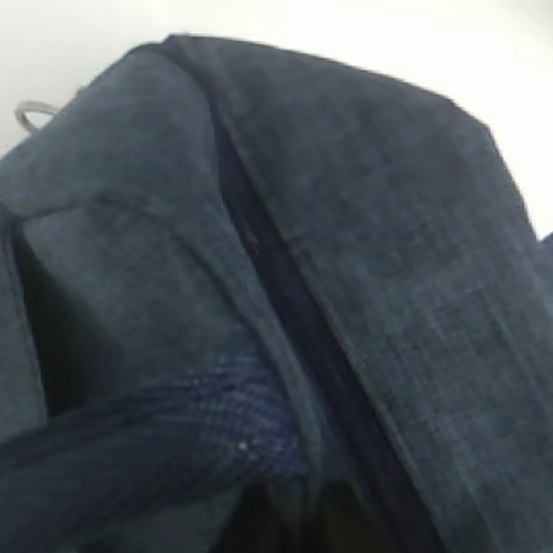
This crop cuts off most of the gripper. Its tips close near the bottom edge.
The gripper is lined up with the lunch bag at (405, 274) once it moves eighteen millimetres to the right and thirty-nine millimetres up.
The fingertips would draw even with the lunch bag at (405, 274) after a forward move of nineteen millimetres.
